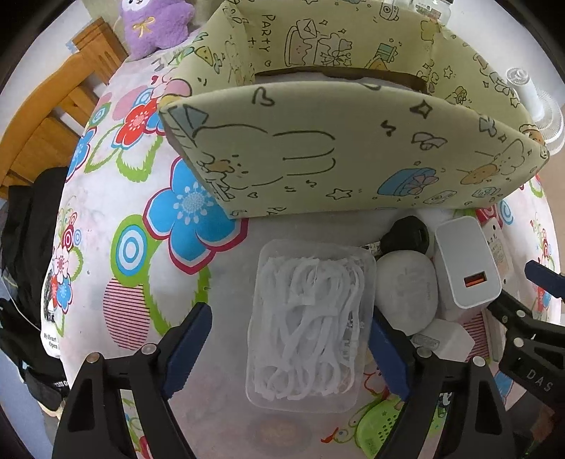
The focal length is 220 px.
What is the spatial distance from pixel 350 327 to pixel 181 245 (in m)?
0.120

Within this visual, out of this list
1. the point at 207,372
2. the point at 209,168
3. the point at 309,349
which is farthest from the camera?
the point at 207,372

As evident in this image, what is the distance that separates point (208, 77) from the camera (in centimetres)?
6.1

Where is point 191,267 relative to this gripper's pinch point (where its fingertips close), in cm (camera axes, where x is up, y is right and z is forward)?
(2.1, -6.3, 0.6)

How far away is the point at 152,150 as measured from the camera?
15.8 cm

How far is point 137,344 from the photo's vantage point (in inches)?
5.00

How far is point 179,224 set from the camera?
14.2 centimetres

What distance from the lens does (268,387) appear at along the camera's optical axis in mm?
92

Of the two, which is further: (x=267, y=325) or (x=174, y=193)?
(x=174, y=193)

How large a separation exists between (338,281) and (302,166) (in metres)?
0.058

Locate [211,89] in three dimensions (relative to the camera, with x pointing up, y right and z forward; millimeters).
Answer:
(61, -28, 64)

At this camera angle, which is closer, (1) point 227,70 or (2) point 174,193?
(1) point 227,70

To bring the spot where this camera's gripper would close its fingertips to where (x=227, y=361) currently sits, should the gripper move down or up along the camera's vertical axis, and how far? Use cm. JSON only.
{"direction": "down", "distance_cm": 4.0}

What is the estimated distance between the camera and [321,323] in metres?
0.101

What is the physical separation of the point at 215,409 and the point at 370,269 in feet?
0.465

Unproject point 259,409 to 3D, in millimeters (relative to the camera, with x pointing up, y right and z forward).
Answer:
(-111, -17, 116)

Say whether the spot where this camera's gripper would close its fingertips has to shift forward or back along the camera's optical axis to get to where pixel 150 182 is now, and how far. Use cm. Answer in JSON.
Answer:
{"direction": "forward", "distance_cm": 2.0}

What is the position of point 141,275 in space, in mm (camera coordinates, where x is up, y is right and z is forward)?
(-22, -108, 137)

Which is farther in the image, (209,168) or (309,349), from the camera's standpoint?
(309,349)

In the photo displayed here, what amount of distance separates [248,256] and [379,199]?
8.6cm

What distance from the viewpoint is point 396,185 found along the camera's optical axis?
91 mm

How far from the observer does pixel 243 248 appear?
13.7 cm

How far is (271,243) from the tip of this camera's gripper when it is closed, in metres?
0.038

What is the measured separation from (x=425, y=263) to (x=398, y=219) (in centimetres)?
4.0

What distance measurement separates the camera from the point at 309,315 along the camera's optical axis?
101mm

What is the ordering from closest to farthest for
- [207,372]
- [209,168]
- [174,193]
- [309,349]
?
[209,168]
[309,349]
[207,372]
[174,193]

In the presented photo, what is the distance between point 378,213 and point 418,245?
0.122 feet
